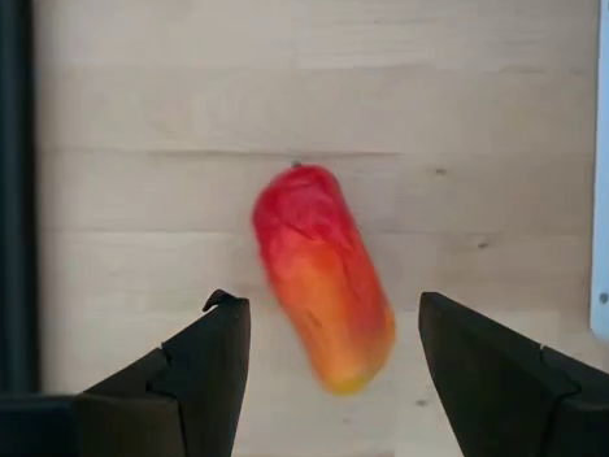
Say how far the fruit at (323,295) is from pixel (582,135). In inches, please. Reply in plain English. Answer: The estimated distance from pixel (582,135) to the fruit at (323,295) is 7.1 in.
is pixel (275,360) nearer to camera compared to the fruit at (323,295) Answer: No.
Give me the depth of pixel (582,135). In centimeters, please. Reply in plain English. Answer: Relative to the camera, pixel (582,135) sits at a depth of 24.5 cm.
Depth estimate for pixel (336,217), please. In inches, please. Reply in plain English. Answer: The z-distance from the camera to pixel (336,217) is 7.7 in.
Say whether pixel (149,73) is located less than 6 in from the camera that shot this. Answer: No.
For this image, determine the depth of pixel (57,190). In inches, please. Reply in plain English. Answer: The distance between the lens and pixel (57,190) is 9.0 in.
